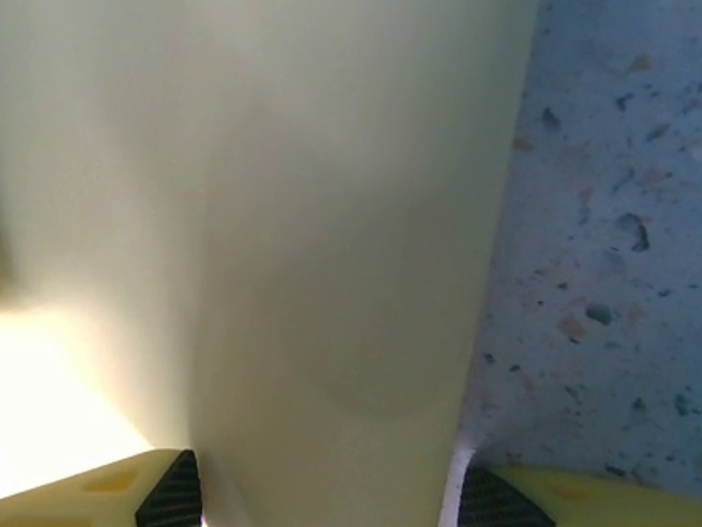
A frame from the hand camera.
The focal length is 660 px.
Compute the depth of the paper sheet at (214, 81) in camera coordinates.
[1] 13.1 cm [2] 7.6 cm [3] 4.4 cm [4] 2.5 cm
[2]
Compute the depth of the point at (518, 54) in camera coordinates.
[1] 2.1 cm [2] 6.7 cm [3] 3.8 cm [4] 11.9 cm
[2]
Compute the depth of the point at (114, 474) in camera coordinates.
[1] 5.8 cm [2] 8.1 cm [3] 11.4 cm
[2]
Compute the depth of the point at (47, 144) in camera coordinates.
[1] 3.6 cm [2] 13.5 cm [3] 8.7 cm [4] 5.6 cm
[3]
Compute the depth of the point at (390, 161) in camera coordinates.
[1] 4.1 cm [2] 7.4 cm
[2]
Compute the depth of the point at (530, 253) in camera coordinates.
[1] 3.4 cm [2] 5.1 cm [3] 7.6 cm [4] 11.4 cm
[3]
